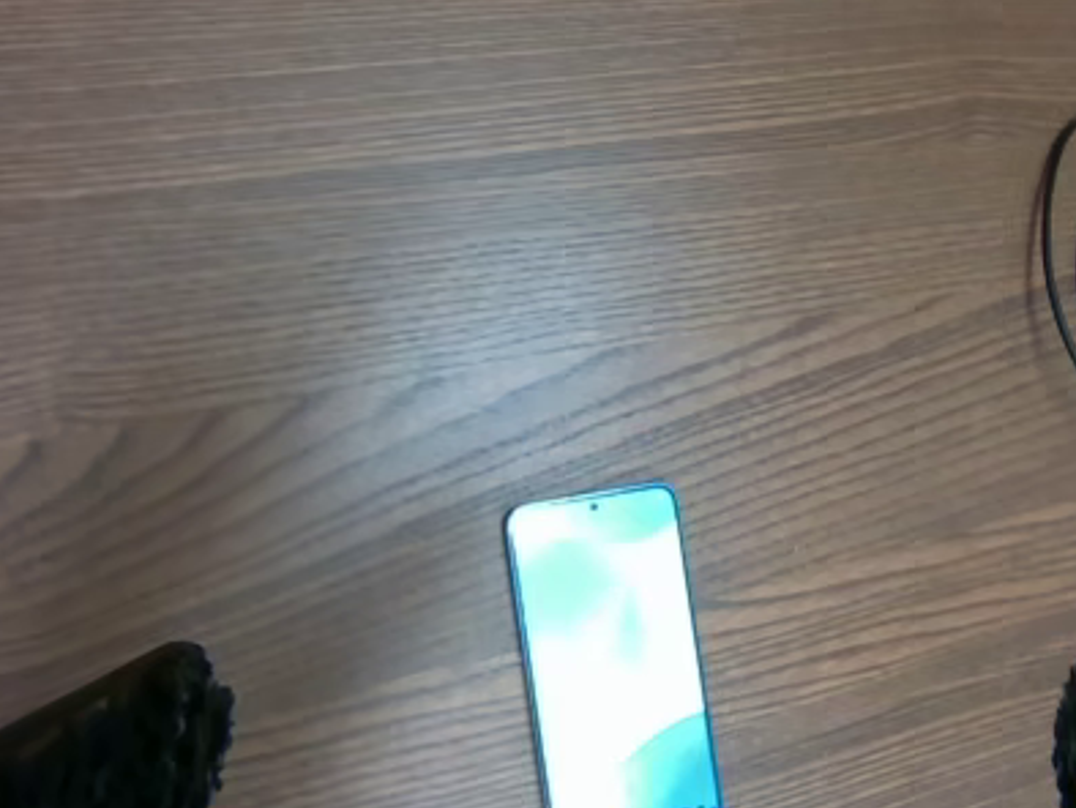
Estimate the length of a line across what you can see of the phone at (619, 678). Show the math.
Real size ≈ 7.4 cm
Edges: (531, 692), (701, 667)
Size in pixels = √((701 - 531)² + (692 - 667)²) = 172 px
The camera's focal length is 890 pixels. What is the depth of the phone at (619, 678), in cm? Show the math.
Distance = focal length · real size / size in pixels = 890 · 7.4 / 172 = 38.3 cm
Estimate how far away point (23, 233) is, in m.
0.33
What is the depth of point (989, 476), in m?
0.46
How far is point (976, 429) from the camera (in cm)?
45.4
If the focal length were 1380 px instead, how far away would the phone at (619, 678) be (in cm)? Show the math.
Distance = focal length · real size / size in pixels = 1380 · 7.4 / 172 = 59.4 cm
